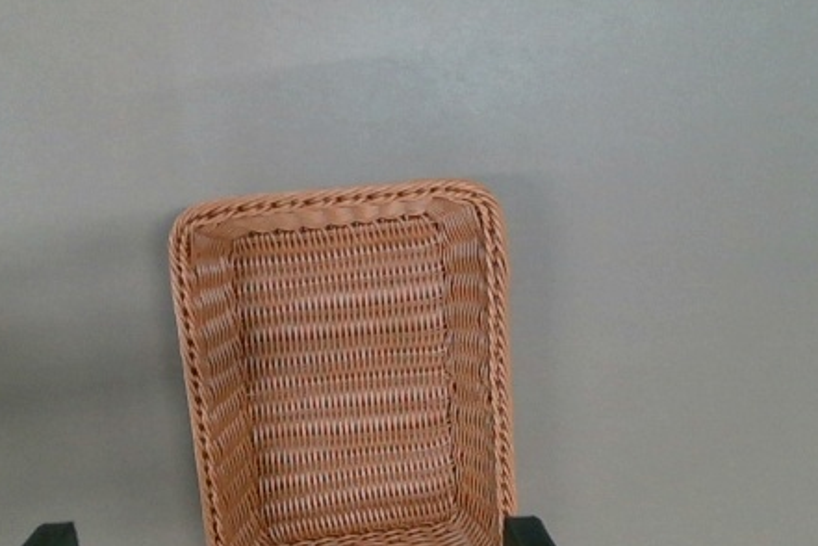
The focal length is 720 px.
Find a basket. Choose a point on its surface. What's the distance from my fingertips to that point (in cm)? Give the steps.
Where the fingertips would meet: pixel (293, 532), depth ≈ 16.4 cm
Basket: pixel (344, 390), depth ≈ 59.2 cm
Ahead = object depth - fingertip depth = 59.2 - 16.4 = 42.8 cm
Right of the fingertips ≈ 1.4 cm
Down from the fingertips ≈ 3.9 cm
Straight-line distance = √(ahead² + right² + down²) = √(42.8² + 1.4² + 3.9²) = 43.0 cm
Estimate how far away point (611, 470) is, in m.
0.614
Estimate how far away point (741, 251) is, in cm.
57.8
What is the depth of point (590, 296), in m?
0.585
